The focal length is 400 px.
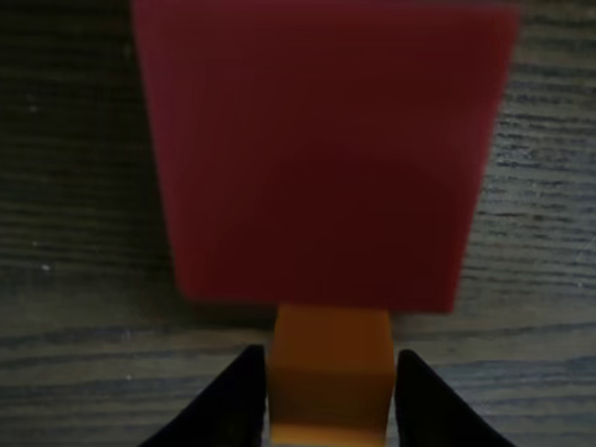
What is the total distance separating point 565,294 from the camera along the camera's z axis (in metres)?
0.095

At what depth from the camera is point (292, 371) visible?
79 millimetres

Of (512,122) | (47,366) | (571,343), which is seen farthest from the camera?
(47,366)

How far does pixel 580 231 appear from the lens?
8.7 centimetres

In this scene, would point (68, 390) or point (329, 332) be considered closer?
point (329, 332)

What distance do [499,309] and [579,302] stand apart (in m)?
0.019

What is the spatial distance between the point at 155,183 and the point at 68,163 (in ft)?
0.063

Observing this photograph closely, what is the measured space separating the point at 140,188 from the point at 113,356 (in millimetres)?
57

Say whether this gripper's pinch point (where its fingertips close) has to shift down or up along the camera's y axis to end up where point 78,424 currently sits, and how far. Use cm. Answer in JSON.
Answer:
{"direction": "down", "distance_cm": 3.1}

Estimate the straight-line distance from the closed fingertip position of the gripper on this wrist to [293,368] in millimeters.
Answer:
20

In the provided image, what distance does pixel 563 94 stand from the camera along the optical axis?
2.92 inches

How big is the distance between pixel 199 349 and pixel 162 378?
1.8 cm

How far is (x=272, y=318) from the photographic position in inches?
4.23

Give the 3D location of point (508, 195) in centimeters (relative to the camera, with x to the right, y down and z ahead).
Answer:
(4.6, -0.6, 8.5)

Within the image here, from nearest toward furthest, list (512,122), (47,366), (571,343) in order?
(512,122) < (571,343) < (47,366)

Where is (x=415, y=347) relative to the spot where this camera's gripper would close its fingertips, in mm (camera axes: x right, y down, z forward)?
(25, -2, 11)

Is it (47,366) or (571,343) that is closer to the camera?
(571,343)

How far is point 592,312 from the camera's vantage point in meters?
0.097

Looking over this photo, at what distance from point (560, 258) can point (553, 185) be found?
0.020 meters

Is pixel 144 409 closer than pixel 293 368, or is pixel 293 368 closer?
pixel 293 368

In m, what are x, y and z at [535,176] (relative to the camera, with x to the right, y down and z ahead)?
(0.051, -0.010, 0.082)

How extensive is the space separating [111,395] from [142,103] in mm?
94

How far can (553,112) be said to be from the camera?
0.076m

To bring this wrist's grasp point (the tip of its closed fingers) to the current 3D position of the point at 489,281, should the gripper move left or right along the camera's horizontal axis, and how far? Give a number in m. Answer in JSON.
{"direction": "right", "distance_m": 0.040}

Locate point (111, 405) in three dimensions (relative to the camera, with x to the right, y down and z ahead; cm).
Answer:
(-5.9, 5.8, 13.1)

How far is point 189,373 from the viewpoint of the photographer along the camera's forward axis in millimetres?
121

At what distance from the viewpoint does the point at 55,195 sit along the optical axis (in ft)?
0.317
